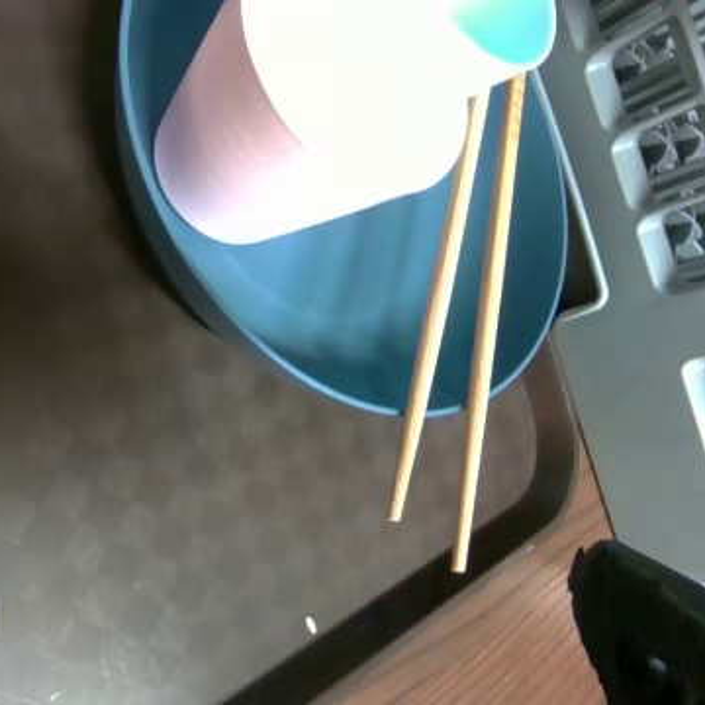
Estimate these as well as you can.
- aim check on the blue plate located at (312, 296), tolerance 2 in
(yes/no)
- Yes
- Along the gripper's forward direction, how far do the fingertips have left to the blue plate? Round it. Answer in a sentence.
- The along-axis distance from the fingertips to the blue plate works out to 7 in.
